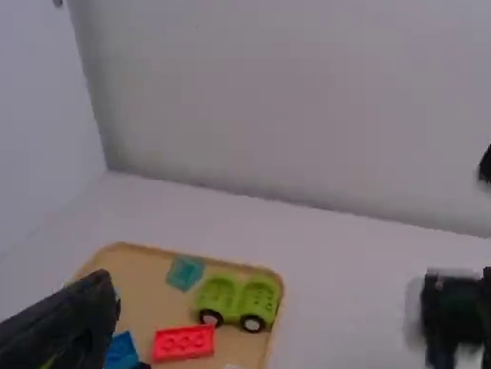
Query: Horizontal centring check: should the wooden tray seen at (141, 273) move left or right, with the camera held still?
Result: Right
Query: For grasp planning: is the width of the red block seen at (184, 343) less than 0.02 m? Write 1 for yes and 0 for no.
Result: 0
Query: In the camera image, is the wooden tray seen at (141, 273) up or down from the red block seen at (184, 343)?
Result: Up
